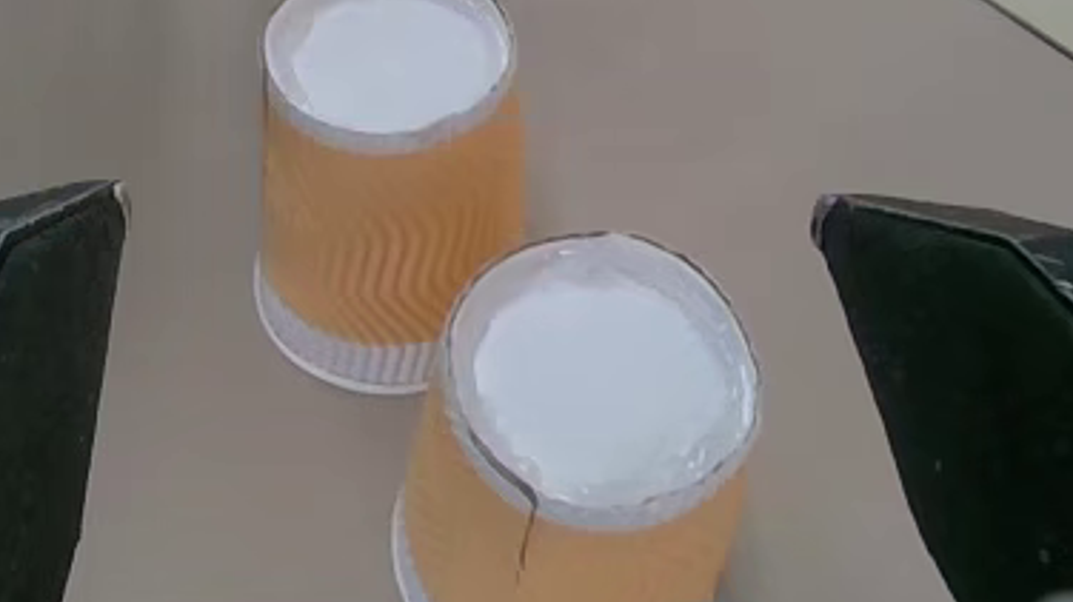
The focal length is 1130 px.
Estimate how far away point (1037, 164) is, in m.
0.320
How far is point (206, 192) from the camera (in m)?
0.314
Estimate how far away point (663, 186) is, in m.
0.313
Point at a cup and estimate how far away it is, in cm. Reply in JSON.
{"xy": [395, 144], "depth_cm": 22.6}
